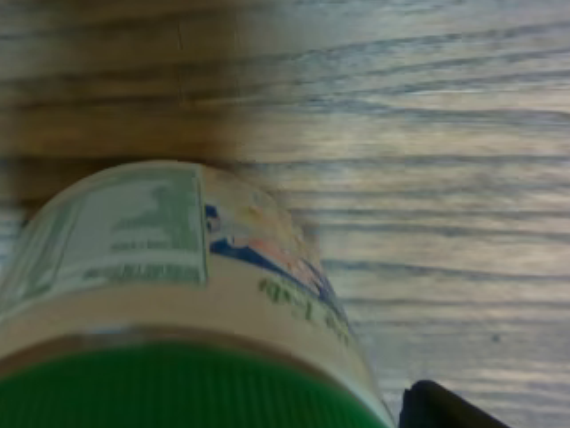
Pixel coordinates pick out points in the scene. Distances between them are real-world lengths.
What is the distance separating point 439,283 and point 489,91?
0.04 meters

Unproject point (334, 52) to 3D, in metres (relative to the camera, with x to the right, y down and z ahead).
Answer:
(0.009, -0.031, 0.112)

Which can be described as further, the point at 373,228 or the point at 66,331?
the point at 373,228

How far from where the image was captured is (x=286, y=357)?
0.07m

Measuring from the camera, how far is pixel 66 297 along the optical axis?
7.0cm

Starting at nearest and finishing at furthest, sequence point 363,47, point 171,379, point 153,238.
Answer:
point 171,379 < point 153,238 < point 363,47

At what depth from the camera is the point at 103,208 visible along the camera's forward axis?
0.09 m

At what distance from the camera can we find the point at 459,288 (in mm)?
139

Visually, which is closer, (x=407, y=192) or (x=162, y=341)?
(x=162, y=341)

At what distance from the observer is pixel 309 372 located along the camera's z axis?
2.78 inches

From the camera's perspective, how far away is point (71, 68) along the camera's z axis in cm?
10.3

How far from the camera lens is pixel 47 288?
0.07m

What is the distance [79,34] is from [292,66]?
0.04 metres

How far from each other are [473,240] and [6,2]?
0.11m

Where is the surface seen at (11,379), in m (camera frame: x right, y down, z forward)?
(-0.031, 0.019, 0.061)

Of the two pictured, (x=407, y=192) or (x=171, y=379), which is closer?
(x=171, y=379)

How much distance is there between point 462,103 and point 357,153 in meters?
0.02

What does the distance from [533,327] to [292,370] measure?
0.315 ft

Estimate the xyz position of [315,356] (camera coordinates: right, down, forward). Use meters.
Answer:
(0.003, 0.018, 0.074)

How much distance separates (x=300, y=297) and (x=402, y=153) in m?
0.05

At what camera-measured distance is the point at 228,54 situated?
0.354 ft

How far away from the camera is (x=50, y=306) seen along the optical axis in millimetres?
70

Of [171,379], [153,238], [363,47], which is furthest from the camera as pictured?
[363,47]
